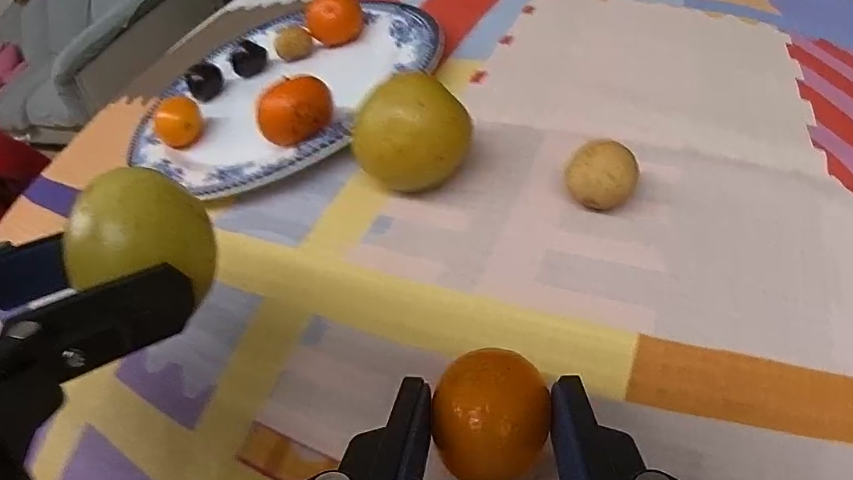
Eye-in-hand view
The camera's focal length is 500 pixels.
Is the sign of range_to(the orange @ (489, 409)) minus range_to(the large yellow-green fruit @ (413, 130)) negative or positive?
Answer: negative
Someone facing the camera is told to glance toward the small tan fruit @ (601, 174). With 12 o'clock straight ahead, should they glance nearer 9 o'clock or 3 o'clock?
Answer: 9 o'clock
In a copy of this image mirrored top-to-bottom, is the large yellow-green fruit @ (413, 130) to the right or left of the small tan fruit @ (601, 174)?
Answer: left
